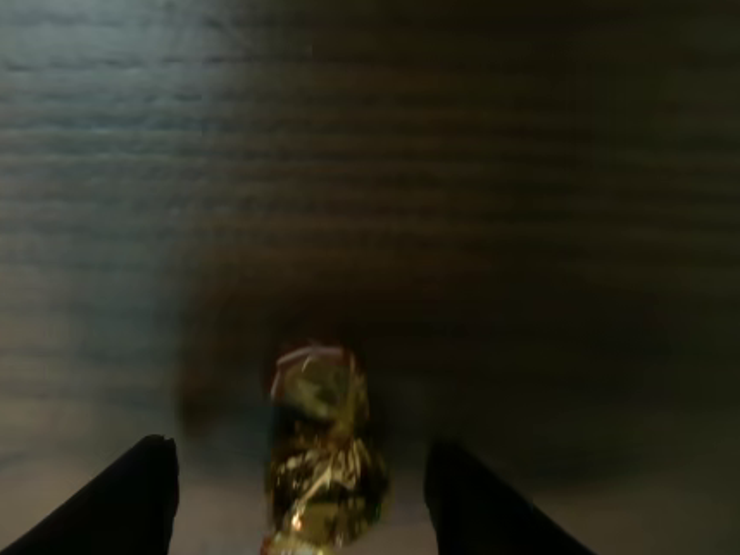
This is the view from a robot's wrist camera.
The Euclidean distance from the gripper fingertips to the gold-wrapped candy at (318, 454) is 0.9 centimeters.
